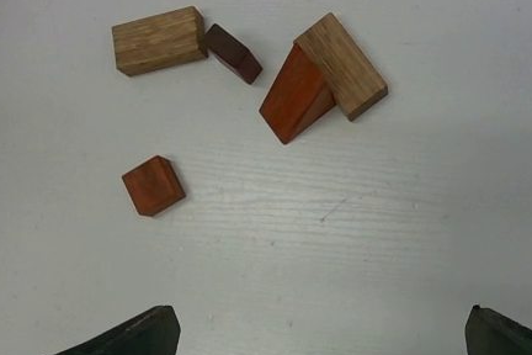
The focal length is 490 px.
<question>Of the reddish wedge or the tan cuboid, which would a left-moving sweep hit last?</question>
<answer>The tan cuboid.</answer>
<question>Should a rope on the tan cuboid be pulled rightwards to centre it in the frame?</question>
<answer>Yes.</answer>
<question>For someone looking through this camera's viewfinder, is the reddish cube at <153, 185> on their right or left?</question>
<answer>Left.</answer>
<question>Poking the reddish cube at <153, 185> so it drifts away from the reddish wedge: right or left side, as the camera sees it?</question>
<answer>Right.</answer>
